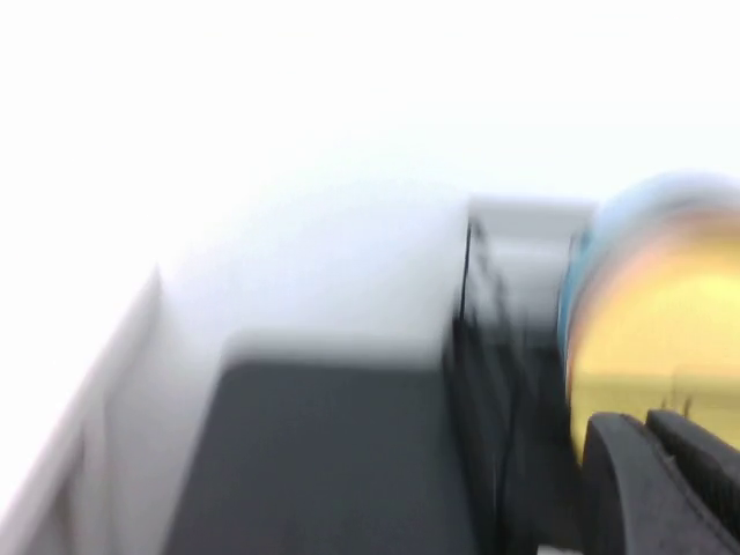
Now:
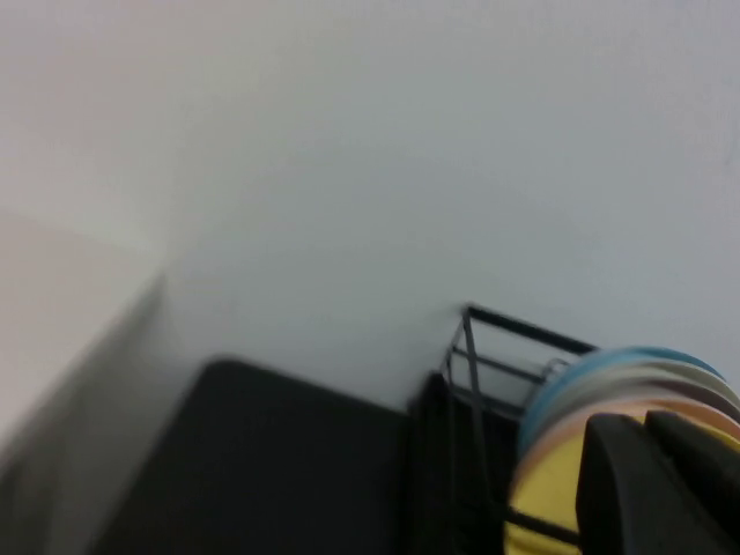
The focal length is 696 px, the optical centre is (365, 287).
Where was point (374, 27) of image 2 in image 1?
out of view
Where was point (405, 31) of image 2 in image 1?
out of view
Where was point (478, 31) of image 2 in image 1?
out of view
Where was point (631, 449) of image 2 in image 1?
on the gripper
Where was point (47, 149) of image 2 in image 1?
out of view
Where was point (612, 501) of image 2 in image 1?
on the gripper
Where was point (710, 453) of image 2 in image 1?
on the gripper
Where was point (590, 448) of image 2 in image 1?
on the gripper
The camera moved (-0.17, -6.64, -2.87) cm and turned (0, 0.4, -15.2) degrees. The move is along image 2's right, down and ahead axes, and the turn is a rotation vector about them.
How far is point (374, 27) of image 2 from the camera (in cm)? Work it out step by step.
In image 1: out of view, so can't triangulate
Estimated depth ≈ 60.4 cm
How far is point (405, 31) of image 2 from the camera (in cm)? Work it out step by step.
In image 1: out of view, so can't triangulate
Estimated depth ≈ 60.3 cm
